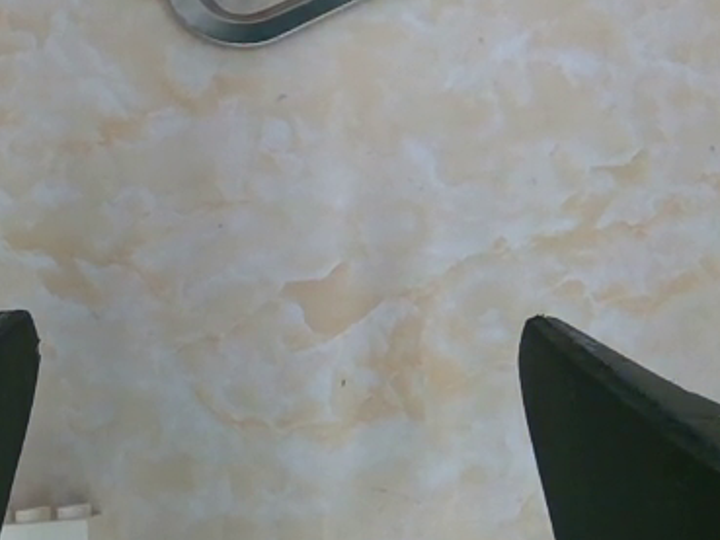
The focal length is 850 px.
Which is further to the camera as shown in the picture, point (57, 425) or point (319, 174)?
point (319, 174)

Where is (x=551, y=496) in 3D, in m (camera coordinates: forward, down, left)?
(0.138, 0.035, -0.029)

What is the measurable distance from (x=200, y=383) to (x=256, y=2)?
178 millimetres

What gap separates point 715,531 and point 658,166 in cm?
33.3

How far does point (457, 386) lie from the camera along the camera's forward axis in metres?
0.36

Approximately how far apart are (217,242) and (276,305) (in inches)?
1.48

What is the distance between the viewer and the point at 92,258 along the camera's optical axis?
35.8 centimetres

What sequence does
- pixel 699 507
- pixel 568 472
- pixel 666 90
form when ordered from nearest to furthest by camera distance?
pixel 699 507 → pixel 568 472 → pixel 666 90

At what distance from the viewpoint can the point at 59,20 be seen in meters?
0.38

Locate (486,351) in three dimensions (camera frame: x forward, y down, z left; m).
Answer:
(0.370, 0.035, -0.053)

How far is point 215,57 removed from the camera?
0.38 m

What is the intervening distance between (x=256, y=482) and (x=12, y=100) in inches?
7.98

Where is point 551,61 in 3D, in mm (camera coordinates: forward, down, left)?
(403, -98, -89)

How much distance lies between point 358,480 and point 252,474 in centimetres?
4.3

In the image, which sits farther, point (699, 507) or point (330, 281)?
point (330, 281)

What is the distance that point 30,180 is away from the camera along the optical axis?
36.2cm

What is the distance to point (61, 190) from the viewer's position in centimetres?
36.3

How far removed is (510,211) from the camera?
385 mm

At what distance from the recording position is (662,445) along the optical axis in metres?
0.10

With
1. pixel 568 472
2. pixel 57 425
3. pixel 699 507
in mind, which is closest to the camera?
pixel 699 507

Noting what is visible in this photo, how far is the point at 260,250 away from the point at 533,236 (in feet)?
0.40

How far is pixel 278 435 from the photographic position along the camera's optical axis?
35.2cm

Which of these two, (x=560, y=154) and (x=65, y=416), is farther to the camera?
(x=560, y=154)
